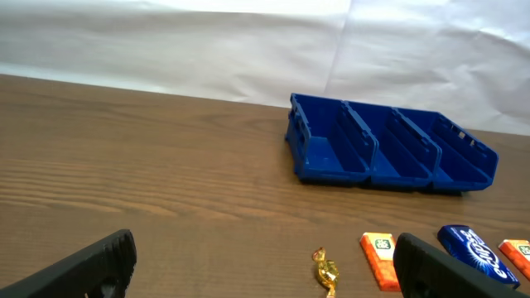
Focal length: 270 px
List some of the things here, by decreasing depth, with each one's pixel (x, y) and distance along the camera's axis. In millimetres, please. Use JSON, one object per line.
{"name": "blue plastic bin", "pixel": [329, 142], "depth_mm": 507}
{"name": "blue plastic bin", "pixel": [406, 156], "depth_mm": 437}
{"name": "blue plastic bin", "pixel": [466, 163], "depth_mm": 429}
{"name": "blue snack packet", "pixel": [460, 242], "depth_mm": 311}
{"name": "orange tic tac box", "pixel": [378, 248], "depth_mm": 300}
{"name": "gold wrapped candy", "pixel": [327, 272], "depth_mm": 269}

